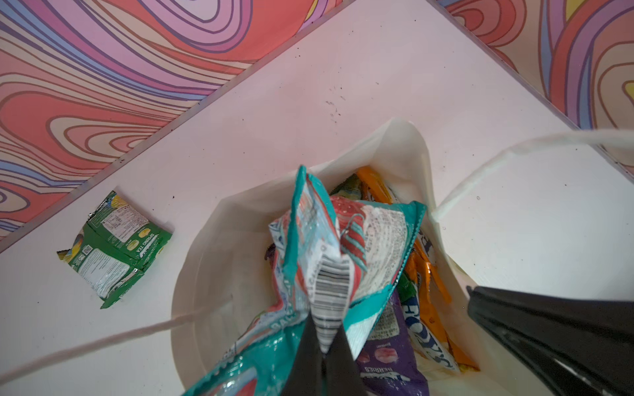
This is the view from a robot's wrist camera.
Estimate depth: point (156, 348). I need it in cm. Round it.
approximately 36 cm
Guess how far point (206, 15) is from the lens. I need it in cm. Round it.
approximately 38 cm
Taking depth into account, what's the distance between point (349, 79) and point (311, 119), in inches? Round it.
approximately 4 in
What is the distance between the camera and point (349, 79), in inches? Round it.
approximately 18 in
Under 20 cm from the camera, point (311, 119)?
no
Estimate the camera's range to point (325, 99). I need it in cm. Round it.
approximately 44 cm
